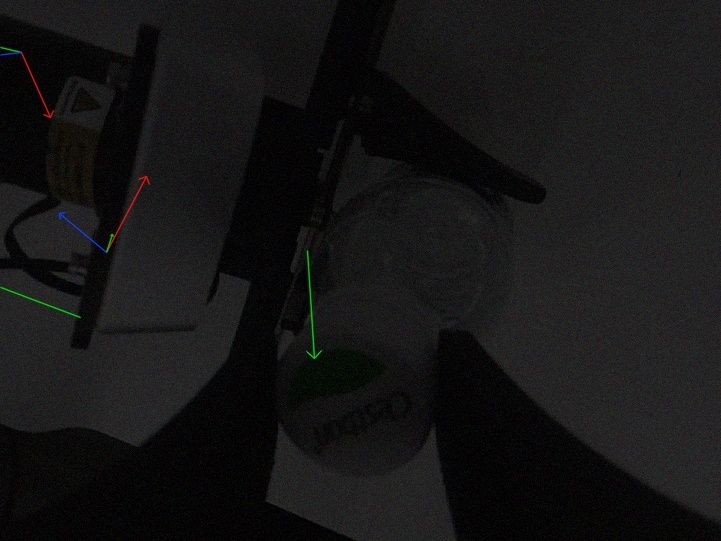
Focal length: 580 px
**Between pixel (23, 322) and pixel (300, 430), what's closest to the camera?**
Pixel (300, 430).

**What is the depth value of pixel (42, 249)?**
33.4 centimeters.

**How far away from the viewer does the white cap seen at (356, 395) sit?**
11.3 centimeters.

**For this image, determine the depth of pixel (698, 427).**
27.8 centimeters.

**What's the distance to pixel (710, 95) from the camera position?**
23.4 centimeters.

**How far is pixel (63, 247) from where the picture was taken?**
33.1 centimeters.

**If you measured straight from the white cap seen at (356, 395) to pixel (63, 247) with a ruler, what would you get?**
27.6 centimeters.

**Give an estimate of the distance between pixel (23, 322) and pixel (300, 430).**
30.7 centimeters.

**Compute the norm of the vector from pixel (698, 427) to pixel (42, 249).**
35.4 centimeters.

